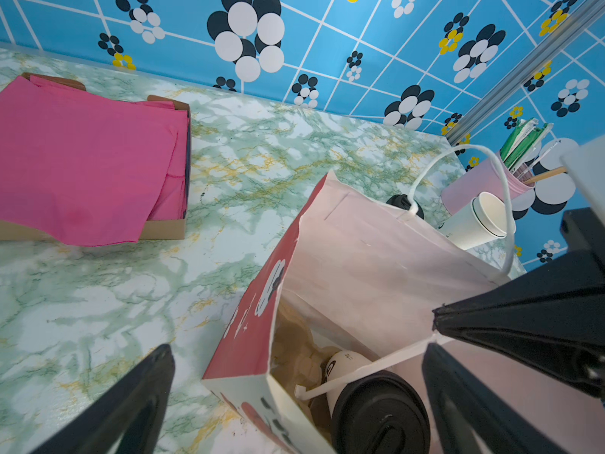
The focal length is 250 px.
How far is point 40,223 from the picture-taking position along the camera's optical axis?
26.1 centimetres

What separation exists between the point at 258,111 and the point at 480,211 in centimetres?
48.8

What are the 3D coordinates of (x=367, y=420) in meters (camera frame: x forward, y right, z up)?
(0.232, 0.056, -0.156)

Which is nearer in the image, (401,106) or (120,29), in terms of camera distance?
(120,29)

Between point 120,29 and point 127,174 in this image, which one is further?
point 120,29

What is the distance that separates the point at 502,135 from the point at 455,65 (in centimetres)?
26.4

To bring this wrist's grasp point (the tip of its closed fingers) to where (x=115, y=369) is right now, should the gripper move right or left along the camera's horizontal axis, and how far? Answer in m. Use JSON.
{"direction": "left", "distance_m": 0.201}

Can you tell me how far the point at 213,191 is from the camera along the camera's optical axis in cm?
42.1

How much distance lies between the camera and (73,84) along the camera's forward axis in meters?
0.347

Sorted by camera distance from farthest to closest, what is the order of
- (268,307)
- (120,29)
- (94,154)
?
(120,29), (94,154), (268,307)

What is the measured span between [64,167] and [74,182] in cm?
2.4

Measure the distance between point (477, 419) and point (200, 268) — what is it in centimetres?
34.7

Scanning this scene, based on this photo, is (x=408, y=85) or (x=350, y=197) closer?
(x=350, y=197)

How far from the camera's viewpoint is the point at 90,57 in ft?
1.492

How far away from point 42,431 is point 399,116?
35.45 inches

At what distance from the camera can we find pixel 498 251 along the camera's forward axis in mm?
667

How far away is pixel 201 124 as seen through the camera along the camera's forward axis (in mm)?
472

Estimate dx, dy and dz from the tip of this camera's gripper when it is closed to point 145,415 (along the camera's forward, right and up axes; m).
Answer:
(-0.014, -0.047, -0.011)

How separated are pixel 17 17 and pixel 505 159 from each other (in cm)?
95.2

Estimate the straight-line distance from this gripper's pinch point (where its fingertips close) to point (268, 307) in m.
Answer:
0.033

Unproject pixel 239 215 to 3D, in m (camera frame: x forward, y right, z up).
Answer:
(0.422, -0.105, 0.020)

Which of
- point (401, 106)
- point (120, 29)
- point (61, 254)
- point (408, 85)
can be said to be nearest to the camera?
point (61, 254)

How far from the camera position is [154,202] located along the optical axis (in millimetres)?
322

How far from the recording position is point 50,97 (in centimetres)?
33.1

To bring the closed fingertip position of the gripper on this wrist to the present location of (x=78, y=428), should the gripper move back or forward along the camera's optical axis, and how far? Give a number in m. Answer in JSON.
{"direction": "back", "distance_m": 0.037}

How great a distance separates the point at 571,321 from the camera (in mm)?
120

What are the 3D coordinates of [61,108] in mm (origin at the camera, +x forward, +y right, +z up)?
(332, -332, 152)
